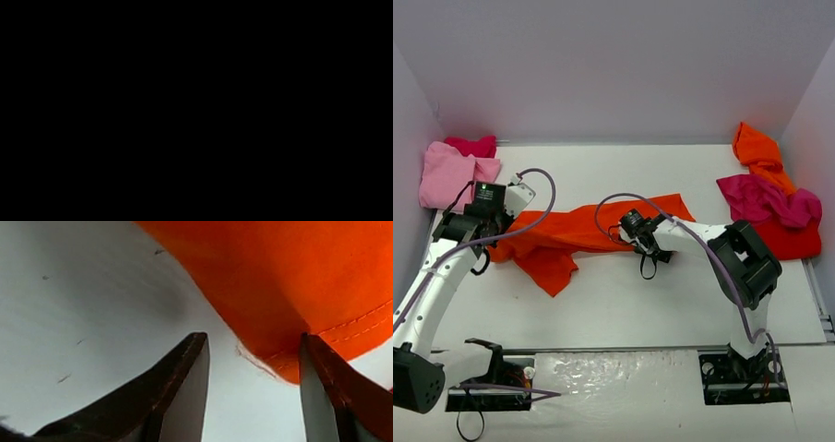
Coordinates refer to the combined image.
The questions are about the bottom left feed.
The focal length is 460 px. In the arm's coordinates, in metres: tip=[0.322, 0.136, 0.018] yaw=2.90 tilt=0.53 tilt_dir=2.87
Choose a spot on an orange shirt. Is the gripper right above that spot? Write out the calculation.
Orange shirt: at (349, 333)
Where the gripper would land: (251, 342)
Offset right in the image ≈ 0.034 m
Offset up in the image ≈ -0.009 m
Image right, in the arm's axes = (cos(yaw), sin(yaw)) = (cos(2.90), sin(2.90)) = (-0.971, 0.239)
Image up, in the arm's axes = (-sin(yaw), cos(yaw)) = (-0.239, -0.971)
Move = offset right × image right + offset up × image up = 0.034 × (-0.971, 0.239) + (-0.009) × (-0.239, -0.971) = (-0.031, 0.017) m
New position = tip + move = (0.322, 0.136) + (-0.031, 0.017) = (0.291, 0.153) m
Distance to move = √((-0.031)² + 0.017²) = 0.035 m
Lined up (within 0.02 m)? 0.035 ≥ 0.02, so no
